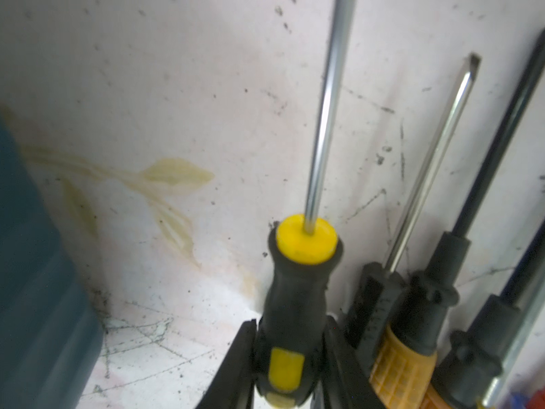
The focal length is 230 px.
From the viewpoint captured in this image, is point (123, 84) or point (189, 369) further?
point (189, 369)

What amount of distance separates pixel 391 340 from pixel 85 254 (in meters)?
0.136

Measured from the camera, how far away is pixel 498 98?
71 mm

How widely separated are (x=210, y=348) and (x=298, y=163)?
0.096 m

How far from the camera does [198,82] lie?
0.082m

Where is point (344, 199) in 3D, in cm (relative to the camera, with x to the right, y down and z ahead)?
(2.8, -0.2, 8.7)

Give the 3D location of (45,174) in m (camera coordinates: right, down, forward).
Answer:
(-0.093, -0.012, 0.099)

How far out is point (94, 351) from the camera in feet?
0.382

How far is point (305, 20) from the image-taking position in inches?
2.84

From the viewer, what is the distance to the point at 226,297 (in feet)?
0.349

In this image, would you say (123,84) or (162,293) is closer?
(123,84)

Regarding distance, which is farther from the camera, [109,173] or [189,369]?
[189,369]

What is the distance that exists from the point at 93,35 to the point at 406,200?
0.124 meters

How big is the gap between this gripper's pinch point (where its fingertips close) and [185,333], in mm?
53

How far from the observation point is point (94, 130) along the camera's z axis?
9.1 cm

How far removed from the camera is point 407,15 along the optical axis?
0.068m

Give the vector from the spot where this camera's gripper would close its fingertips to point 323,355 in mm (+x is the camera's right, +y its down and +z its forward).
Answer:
(12, -1, -18)

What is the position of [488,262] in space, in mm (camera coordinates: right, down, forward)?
(87, 22, 87)

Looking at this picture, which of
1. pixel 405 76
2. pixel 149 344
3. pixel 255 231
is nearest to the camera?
pixel 405 76

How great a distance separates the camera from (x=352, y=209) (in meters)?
0.087

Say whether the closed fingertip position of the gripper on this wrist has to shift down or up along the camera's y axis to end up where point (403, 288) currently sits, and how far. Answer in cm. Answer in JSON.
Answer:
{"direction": "up", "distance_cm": 2.1}

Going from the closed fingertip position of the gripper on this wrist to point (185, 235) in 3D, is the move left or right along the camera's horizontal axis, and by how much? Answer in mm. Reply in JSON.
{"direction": "left", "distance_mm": 43}

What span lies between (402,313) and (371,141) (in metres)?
0.062

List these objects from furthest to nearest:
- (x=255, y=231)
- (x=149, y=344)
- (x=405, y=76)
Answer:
(x=149, y=344) → (x=255, y=231) → (x=405, y=76)

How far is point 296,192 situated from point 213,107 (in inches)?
1.64

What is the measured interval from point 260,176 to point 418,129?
2.29 inches

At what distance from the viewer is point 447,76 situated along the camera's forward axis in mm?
71
